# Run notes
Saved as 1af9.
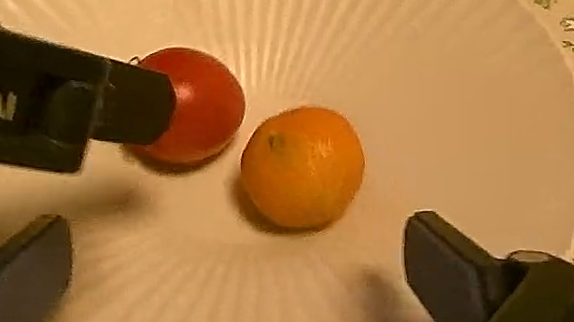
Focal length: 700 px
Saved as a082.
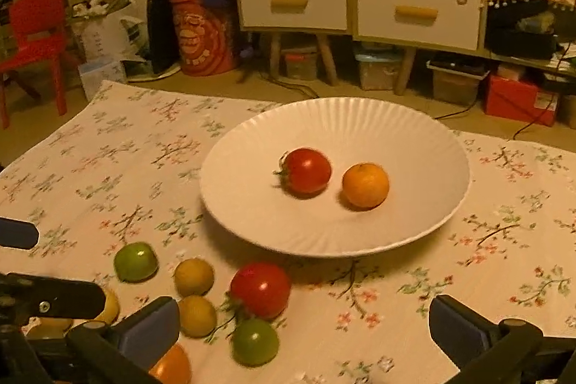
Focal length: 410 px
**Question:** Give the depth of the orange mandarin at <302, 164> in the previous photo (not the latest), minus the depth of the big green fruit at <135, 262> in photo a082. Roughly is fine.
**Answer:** -7 centimeters

